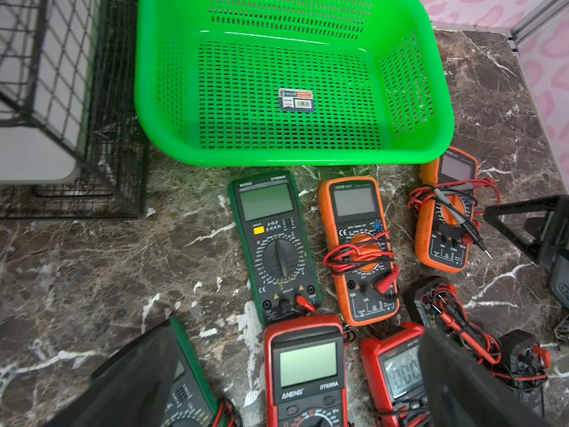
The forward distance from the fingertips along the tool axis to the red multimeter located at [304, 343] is 4.4 inches.
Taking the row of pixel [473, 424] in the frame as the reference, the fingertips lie above it.
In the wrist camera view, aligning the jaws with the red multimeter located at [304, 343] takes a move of 0.3 inches right and 6.3 inches down.
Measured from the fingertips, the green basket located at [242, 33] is 16.5 inches away.
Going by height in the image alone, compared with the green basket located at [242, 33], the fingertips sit lower.
